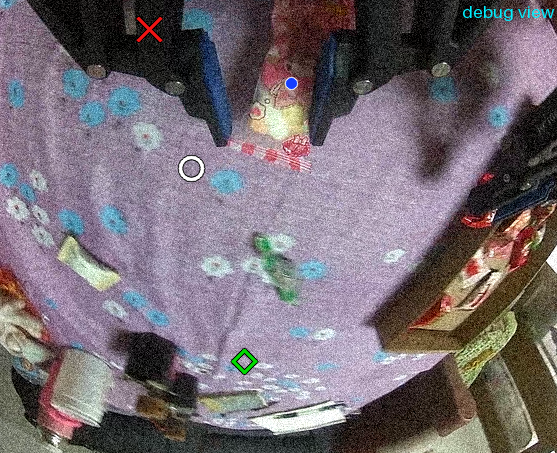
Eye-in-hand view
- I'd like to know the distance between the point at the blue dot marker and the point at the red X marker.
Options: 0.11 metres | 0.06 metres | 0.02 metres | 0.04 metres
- 0.06 metres
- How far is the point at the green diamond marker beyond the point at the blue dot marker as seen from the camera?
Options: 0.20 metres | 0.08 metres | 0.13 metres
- 0.20 metres
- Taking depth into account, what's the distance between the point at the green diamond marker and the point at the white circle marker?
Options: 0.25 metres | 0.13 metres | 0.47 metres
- 0.25 metres
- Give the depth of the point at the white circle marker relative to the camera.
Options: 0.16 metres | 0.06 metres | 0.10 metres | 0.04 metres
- 0.16 metres
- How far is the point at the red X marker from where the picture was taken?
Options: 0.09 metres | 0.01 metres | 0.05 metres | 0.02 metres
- 0.05 metres
